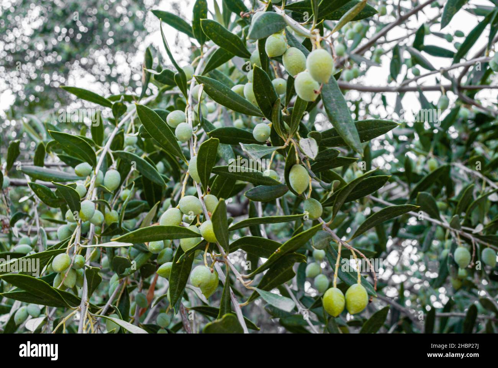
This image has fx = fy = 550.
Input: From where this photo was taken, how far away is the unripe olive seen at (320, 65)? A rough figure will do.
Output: 322 millimeters
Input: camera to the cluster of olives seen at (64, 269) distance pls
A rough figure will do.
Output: 431 millimeters
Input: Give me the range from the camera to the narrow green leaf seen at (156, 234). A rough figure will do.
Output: 365 millimeters
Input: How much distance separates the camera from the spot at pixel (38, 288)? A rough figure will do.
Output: 398 millimeters
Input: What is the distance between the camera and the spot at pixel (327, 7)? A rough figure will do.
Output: 381 millimeters
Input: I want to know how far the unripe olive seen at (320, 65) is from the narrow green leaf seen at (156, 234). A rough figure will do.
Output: 151 millimeters
